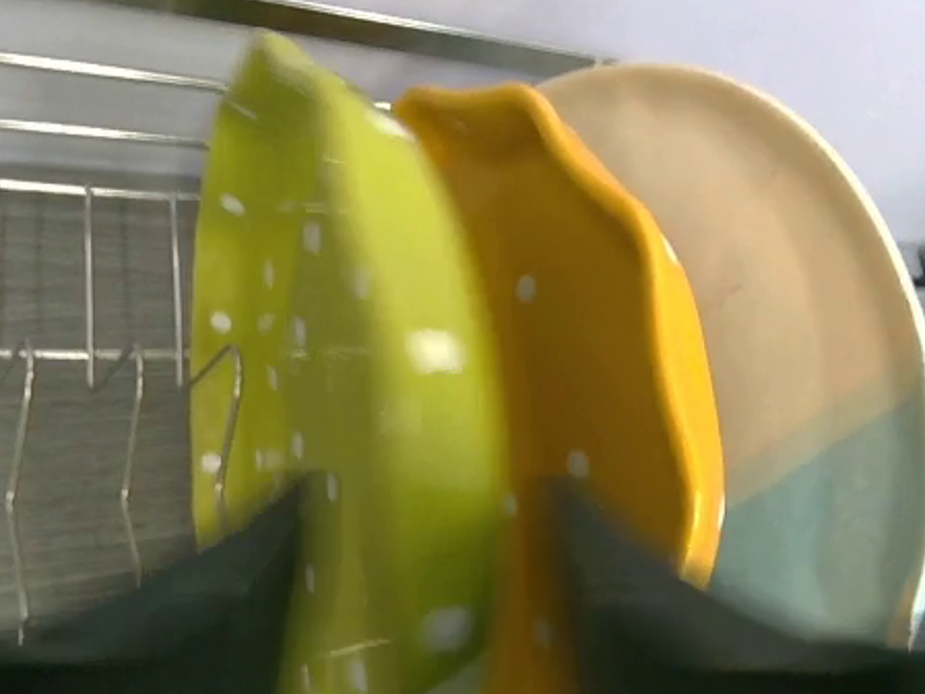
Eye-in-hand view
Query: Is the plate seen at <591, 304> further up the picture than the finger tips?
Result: Yes.
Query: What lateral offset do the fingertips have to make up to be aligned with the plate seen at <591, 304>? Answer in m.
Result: 0.03 metres right, approximately.
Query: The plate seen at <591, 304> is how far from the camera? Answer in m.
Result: Close to 0.16 metres.
